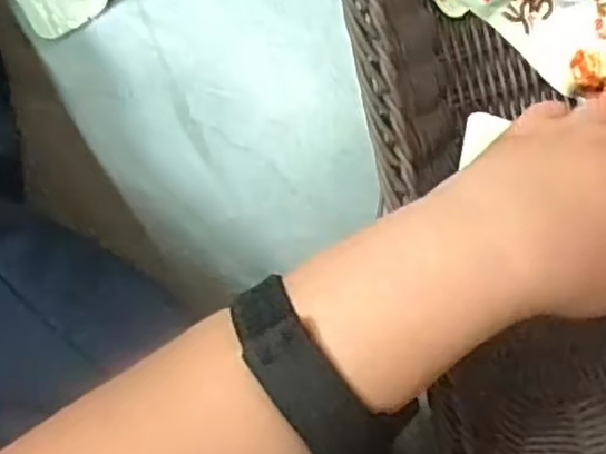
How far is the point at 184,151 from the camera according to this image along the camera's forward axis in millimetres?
442

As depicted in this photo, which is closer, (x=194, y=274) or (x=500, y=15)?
(x=500, y=15)

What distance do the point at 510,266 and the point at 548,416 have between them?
0.168 meters

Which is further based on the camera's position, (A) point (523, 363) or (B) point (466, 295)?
(A) point (523, 363)

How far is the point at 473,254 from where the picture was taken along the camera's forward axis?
0.271 meters

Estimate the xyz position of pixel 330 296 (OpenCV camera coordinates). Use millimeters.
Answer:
(10, 23, 277)

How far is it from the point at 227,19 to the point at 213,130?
0.060 m

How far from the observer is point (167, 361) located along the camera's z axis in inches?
11.19

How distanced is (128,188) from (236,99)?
0.076 metres

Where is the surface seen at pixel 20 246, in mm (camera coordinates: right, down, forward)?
(-114, 7, 341)

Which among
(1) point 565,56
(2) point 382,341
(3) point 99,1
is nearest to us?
(2) point 382,341

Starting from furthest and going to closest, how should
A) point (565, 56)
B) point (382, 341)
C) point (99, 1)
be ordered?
point (99, 1) > point (565, 56) > point (382, 341)

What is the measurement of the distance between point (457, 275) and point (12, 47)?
28.9 cm

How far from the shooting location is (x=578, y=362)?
1.404 ft

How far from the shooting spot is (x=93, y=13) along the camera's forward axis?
43.5 cm

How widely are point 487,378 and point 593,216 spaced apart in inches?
6.34

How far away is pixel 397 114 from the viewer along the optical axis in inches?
13.73

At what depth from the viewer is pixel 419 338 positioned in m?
0.269

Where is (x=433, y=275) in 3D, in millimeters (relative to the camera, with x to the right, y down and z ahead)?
(44, 16, 270)

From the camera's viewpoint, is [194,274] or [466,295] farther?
[194,274]

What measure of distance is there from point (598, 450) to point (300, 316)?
8.00 inches

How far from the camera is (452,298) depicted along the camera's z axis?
0.269 m

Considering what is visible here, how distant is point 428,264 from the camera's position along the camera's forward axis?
273mm
